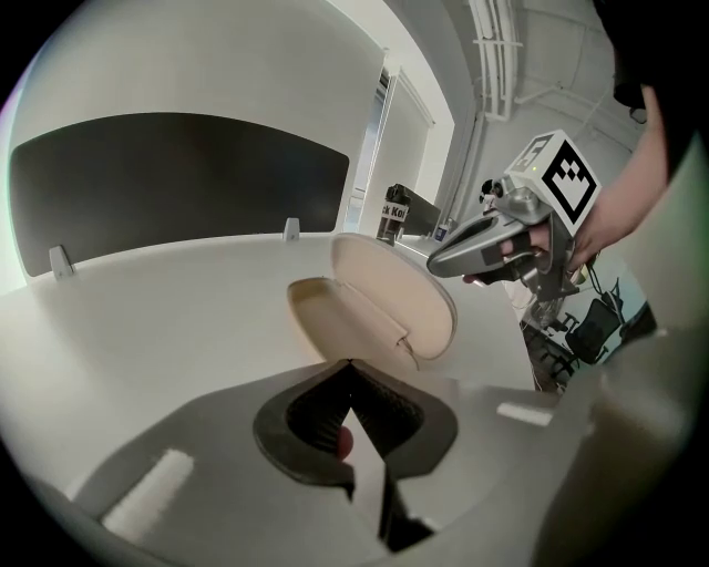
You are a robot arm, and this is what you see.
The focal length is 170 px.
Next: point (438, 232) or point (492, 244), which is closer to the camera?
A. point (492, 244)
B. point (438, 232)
A.
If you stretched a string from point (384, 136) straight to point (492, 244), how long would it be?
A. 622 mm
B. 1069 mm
B.
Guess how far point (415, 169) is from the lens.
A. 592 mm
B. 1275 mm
B.
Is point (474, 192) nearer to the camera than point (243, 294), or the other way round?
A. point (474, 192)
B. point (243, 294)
B.
